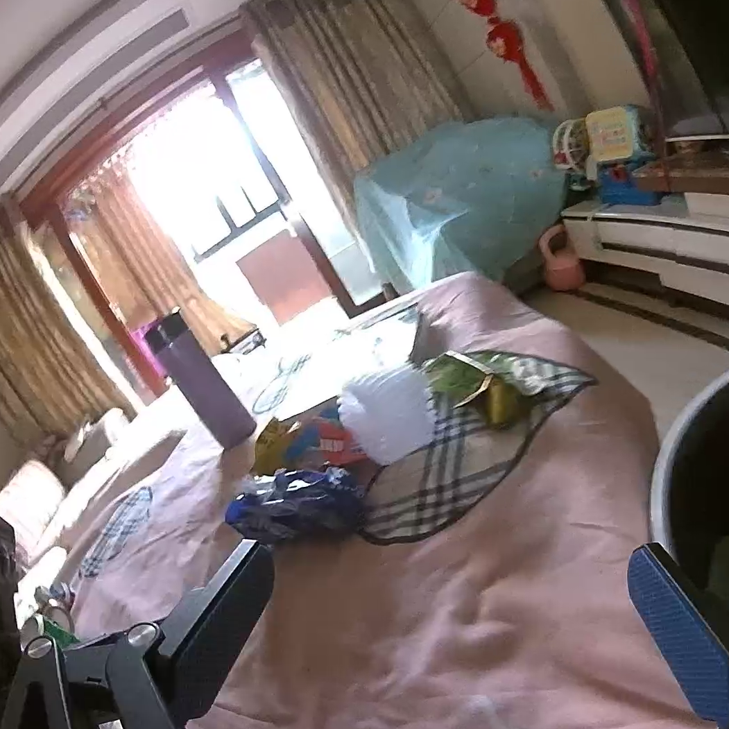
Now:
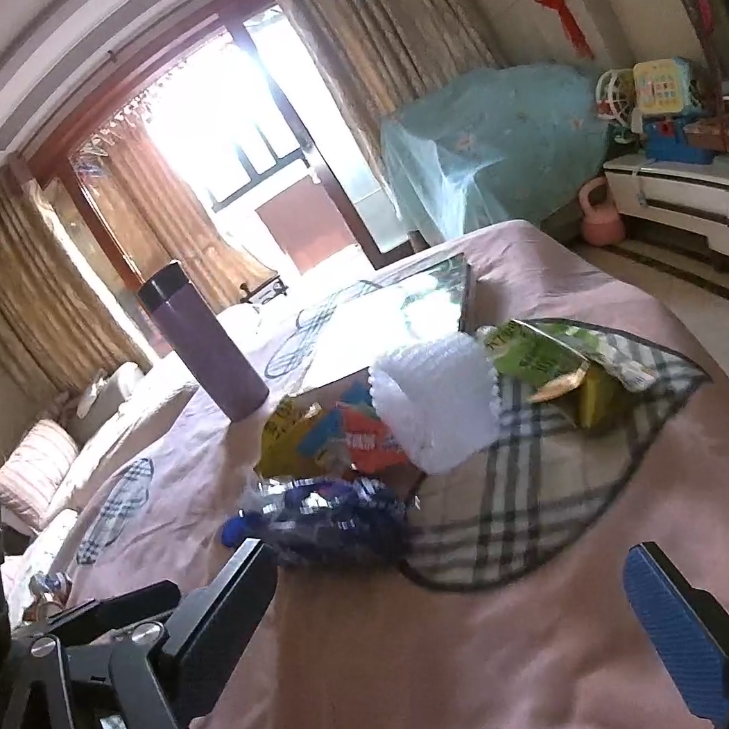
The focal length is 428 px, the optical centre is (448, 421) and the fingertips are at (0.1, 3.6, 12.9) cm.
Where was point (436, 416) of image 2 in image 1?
[387, 422]
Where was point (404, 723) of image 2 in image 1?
[358, 637]
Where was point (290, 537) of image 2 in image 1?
[278, 510]
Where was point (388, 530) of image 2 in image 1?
[351, 503]
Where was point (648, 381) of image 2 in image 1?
[542, 387]
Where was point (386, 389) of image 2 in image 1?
[350, 407]
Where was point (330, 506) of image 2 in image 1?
[309, 486]
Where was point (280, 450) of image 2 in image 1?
[270, 457]
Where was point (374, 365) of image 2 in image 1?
[342, 390]
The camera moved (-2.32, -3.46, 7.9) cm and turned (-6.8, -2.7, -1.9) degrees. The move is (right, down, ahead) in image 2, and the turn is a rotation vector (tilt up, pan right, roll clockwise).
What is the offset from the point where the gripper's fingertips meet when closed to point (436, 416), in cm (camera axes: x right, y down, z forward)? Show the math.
Same point in image 1: (387, 422)
Lens distortion: small
Corrected for the turn = (387, 422) rotated by (6.8, 2.7, 1.9) degrees = (408, 369)
Parallax in y = 369 − 416 = -47 px
Pixels from centre = 369 − 421 = -52 px
Depth = (focal length × move down − pixels from centre × move ahead) / parallax = (428 × (-3.46) − (-52) × 7.9) / (-47) = (-1480.88 − (-410.8)) / (-47) = -1070.08 / (-47) = 22.8 cm
Right of the camera = (x − centre x) × depth / focal length = (436 − 448) × 22.8 / 428 = -0.6 cm
Down from the camera = (y − centre y) × depth / focal length = (416 − 421) × 22.8 / 428 = -0.3 cm
From the fingertips = (right, down, depth) − fingertips = (-0.6, -0.3, 22.8) − (0.1, 3.6, 12.9) = (-0.7, -3.9, 9.9) cm
Would closing now pinch that exact spot? no
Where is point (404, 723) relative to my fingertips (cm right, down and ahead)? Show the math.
Same point in image 1: (358, 637)
Lens distortion: too large to triangulate
Estimated depth ≈ 14.5 cm
Right of the camera ≈ -1.8 cm
Down from the camera ≈ 12.6 cm
From the fingertips = (right, down, depth) − fingertips = (-1.8, 12.6, 14.5) − (0.1, 3.6, 12.9) = (-1.9, 9.0, 1.6) cm
Would closing now pinch that exact spot? no
